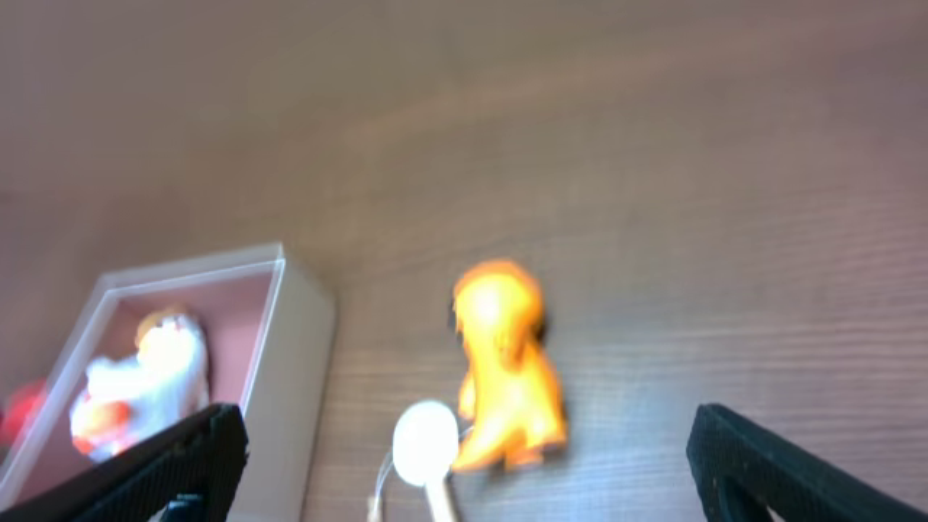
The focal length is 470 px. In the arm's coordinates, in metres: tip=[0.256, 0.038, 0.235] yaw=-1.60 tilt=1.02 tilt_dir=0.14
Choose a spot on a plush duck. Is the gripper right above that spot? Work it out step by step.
Plush duck: pixel (147, 390)
Where the gripper would land: (565, 518)
Error right in the image ≈ -0.315 m
Error up in the image ≈ 0.089 m
Image right, in the arm's axes = (cos(yaw), sin(yaw)) = (cos(-1.60), sin(-1.60)) = (-0.029, -1.000)
Image up, in the arm's axes = (-sin(yaw), cos(yaw)) = (1.000, -0.029)
Move = error right × image right + error up × image up = -0.315 × (-0.029, -1.000) + 0.089 × (1.000, -0.029) = (0.098, 0.312) m
Target = tip + move = (0.256, 0.038) + (0.098, 0.312) = (0.354, 0.350) m
Length of the move = √(0.098² + 0.312²) = 0.327 m
Lined up (within 0.02 m)? 0.327 ≥ 0.02, so no
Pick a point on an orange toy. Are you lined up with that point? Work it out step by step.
Orange toy: pixel (511, 389)
Where the gripper would land: (565, 518)
Error right in the image ≈ -0.021 m
Error up in the image ≈ 0.068 m
Image right, in the arm's axes = (cos(yaw), sin(yaw)) = (cos(-1.60), sin(-1.60)) = (-0.029, -1.000)
Image up, in the arm's axes = (-sin(yaw), cos(yaw)) = (1.000, -0.029)
Move = error right × image right + error up × image up = -0.021 × (-0.029, -1.000) + 0.068 × (1.000, -0.029) = (0.069, 0.019) m
Target = tip + move = (0.256, 0.038) + (0.069, 0.019) = (0.325, 0.057) m
Length of the move = √(0.069² + 0.019²) = 0.072 m
Lined up (within 0.02 m)? 0.072 ≥ 0.02, so no
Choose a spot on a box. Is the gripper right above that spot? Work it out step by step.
Box: pixel (284, 324)
Where the gripper would land: (565, 518)
Error right in the image ≈ -0.192 m
Error up in the image ≈ 0.129 m
Image right, in the arm's axes = (cos(yaw), sin(yaw)) = (cos(-1.60), sin(-1.60)) = (-0.029, -1.000)
Image up, in the arm's axes = (-sin(yaw), cos(yaw)) = (1.000, -0.029)
Move = error right × image right + error up × image up = -0.192 × (-0.029, -1.000) + 0.129 × (1.000, -0.029) = (0.135, 0.188) m
Target = tip + move = (0.256, 0.038) + (0.135, 0.188) = (0.391, 0.226) m
Length of the move = √(0.135² + 0.188²) = 0.231 m
Lined up (within 0.02 m)? 0.231 ≥ 0.02, so no
